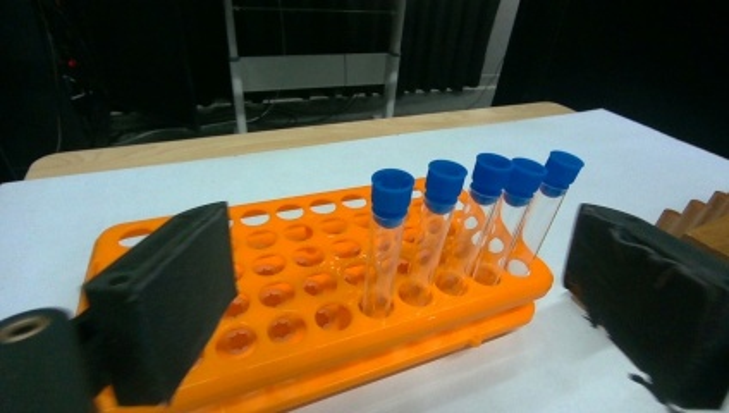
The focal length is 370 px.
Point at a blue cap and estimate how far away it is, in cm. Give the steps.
Location: (446, 172)
Endpoints: (439, 213), (449, 160)
Apparent size = sqrt((449 - 439)**2 + (213 - 160)**2) = 54 px
Physical size ~ 2.2 cm
Distance from the camera = focal length * physical size / apparent size = 370 * 2.2 / 54 = 15.1 cm
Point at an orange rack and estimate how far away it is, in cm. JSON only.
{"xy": [296, 348], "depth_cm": 16.6}
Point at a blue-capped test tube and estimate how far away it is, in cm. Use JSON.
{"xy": [392, 183], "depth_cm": 14.6}
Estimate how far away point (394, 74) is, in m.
1.823
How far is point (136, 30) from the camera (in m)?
1.455
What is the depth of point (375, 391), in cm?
20.1
